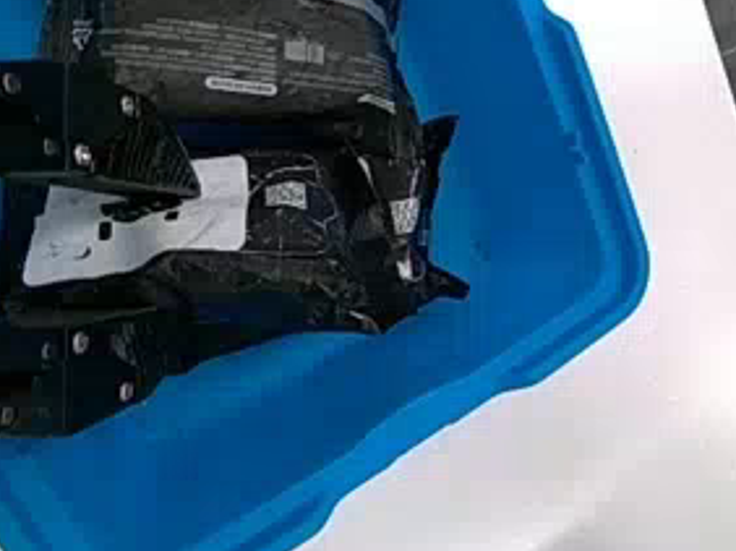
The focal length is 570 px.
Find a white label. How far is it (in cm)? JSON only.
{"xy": [215, 218], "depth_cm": 17.5}
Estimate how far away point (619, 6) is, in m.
0.330
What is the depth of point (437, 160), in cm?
26.4
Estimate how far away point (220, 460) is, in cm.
20.8
